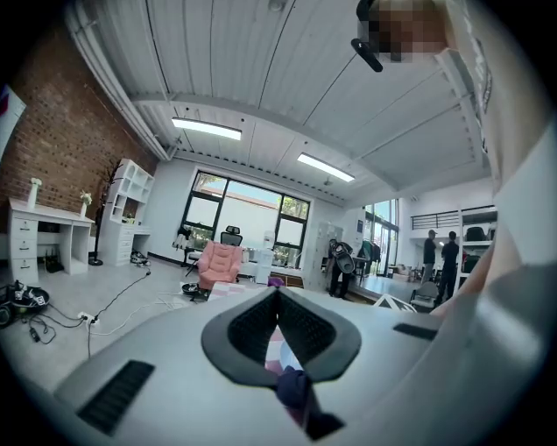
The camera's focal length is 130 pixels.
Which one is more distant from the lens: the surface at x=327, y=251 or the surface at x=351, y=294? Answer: I think the surface at x=327, y=251.
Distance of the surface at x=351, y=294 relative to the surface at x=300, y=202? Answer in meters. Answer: Around 3.04 m.
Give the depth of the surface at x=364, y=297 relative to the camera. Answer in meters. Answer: That's 2.49 m.
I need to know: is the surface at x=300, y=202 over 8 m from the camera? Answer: nope
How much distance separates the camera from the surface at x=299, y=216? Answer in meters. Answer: I'd estimate 4.19 m.
